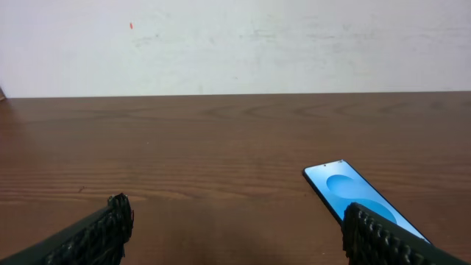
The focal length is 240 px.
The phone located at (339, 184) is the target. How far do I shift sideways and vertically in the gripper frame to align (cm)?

14.2 right / 13.8 down

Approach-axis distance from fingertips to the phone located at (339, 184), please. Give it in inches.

7.7

